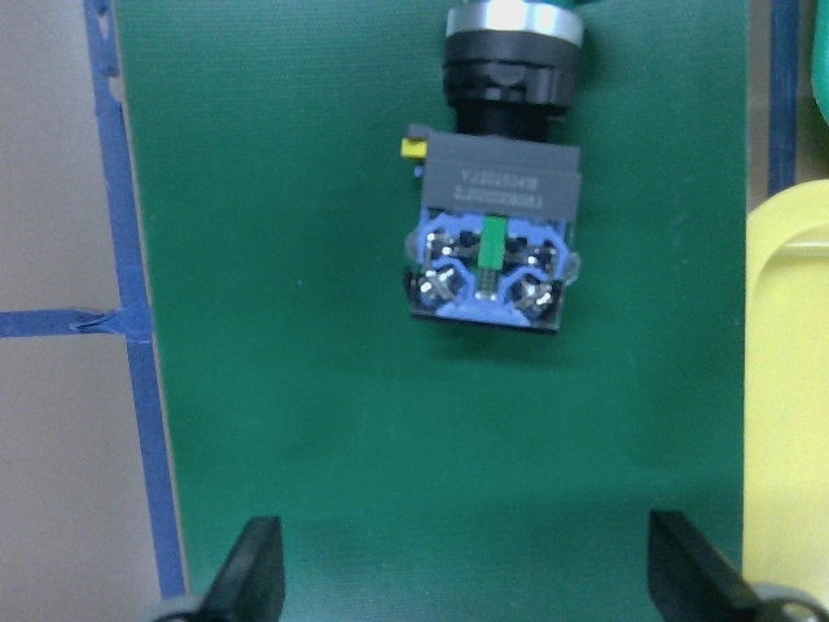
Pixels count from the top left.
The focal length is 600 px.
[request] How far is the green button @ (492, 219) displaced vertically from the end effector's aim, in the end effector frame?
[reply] 8.1 centimetres up
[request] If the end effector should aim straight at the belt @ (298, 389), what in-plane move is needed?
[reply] 4.3 centimetres left, 3.9 centimetres up
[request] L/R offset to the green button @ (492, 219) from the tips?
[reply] 0.4 centimetres right
